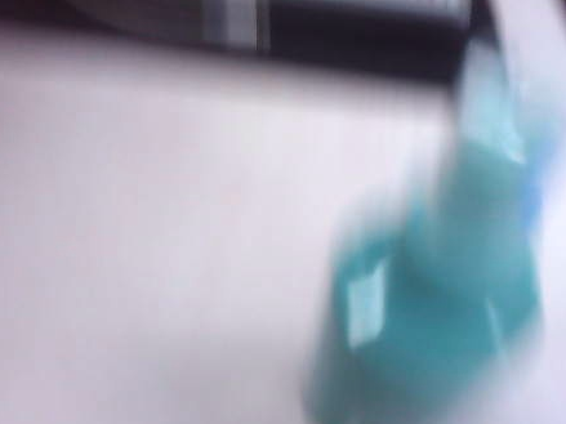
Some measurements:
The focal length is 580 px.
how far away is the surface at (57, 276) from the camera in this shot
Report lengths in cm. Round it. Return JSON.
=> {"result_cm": 19}
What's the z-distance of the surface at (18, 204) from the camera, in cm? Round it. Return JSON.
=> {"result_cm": 21}
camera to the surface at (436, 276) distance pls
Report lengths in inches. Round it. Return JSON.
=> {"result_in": 5}
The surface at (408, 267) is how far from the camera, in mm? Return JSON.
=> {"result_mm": 119}
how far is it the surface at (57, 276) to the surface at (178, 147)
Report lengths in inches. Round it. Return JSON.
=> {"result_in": 3}
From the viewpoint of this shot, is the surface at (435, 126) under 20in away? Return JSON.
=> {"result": true}
